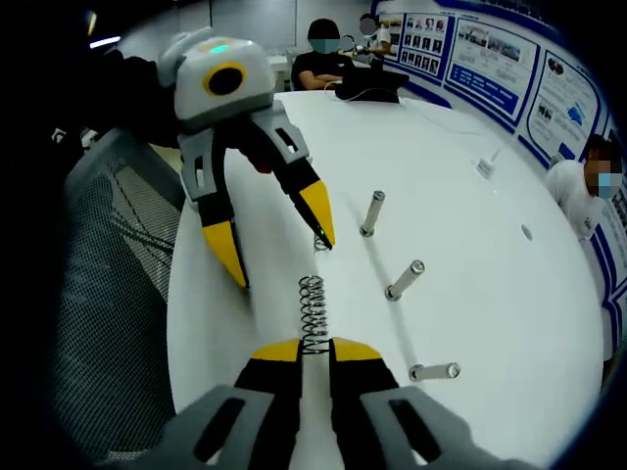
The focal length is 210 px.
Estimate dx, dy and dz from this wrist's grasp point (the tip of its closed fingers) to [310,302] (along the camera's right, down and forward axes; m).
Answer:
(-0.010, -0.009, 0.051)

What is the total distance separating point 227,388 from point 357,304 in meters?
0.148

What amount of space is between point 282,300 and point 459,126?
0.789 meters

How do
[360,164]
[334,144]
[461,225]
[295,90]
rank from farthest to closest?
[295,90] → [334,144] → [360,164] → [461,225]

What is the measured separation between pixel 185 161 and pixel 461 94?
2787 millimetres

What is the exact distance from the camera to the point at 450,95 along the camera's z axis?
1.652m

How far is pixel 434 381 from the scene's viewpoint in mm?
136

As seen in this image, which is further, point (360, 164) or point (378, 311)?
point (360, 164)

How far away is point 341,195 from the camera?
26.3 centimetres

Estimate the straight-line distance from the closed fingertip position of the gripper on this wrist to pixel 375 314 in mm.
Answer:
72

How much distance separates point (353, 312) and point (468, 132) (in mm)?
746

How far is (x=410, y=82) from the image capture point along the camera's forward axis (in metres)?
2.172

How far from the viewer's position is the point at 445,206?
26.5 cm

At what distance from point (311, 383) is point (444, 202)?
29.7 centimetres

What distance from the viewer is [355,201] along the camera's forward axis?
0.258 metres

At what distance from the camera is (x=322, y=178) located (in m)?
0.281

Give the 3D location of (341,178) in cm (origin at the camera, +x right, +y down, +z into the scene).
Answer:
(3.5, -9.0, 28.3)

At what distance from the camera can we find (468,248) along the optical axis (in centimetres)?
22.3

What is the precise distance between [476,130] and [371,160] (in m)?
0.669

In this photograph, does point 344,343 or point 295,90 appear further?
point 295,90

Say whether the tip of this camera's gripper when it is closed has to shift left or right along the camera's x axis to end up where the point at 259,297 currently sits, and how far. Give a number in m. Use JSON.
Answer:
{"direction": "left", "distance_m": 0.058}

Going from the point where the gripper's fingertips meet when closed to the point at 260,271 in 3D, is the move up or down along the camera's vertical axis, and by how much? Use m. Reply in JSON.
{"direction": "up", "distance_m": 0.032}

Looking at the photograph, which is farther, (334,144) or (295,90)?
(295,90)

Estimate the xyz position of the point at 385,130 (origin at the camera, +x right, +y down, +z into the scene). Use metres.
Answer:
(0.153, -0.249, 0.396)

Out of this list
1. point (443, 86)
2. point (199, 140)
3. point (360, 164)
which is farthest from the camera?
point (443, 86)

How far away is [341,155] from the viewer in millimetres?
320

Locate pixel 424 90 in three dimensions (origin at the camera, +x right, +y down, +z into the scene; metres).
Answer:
(1.500, -2.112, 2.008)
